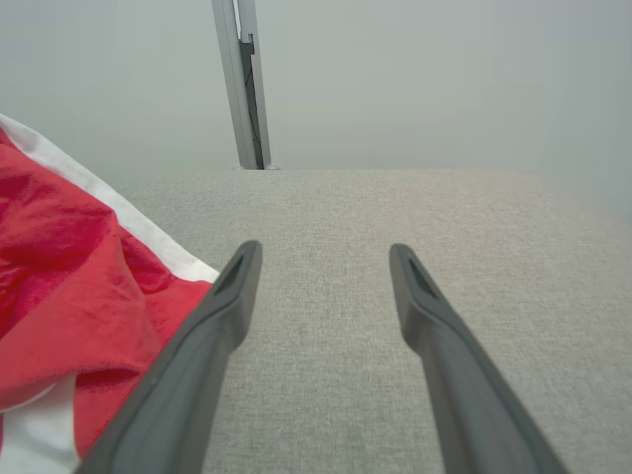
How far does the camera sit from point x=609, y=271 (cm)?
23.9 centimetres

How much distance separates the camera from point x=433, y=95 (cm)?
63.7 centimetres

I want to know how far point x=382, y=447 is from the camera. Report lengths in cm.
14.9 centimetres

